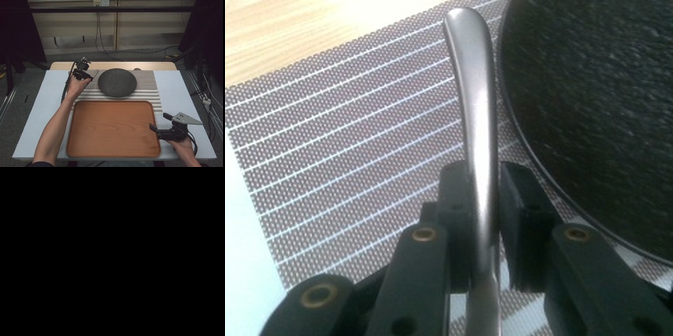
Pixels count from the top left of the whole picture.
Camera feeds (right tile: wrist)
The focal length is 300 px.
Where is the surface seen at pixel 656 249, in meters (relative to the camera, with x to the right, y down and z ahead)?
(0.090, 0.036, 0.129)

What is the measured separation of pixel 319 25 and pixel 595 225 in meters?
0.19

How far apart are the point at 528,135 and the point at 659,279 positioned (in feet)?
0.32

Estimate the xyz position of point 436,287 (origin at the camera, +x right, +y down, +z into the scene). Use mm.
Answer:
(-2, 22, 55)

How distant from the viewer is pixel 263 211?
0.15 meters

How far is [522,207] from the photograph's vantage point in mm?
75

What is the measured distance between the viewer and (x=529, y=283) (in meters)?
0.08

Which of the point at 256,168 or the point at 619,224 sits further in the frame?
the point at 256,168

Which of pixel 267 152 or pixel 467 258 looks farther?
pixel 267 152

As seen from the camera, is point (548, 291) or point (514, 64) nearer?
point (548, 291)

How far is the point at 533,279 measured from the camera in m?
0.08

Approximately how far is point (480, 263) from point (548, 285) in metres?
0.02

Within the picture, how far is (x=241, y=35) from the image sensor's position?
18.8 centimetres

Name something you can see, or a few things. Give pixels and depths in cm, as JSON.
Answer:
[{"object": "striped mat", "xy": [333, 140], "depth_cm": 15.9}, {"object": "thin metal utensil handle", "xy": [474, 105], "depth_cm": 9.4}, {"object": "black plate", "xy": [641, 119], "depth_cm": 16.0}]

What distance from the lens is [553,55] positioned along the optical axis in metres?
0.16

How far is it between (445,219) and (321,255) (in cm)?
9.0

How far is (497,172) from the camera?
9.4 cm

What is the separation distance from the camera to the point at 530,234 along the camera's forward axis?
0.242ft
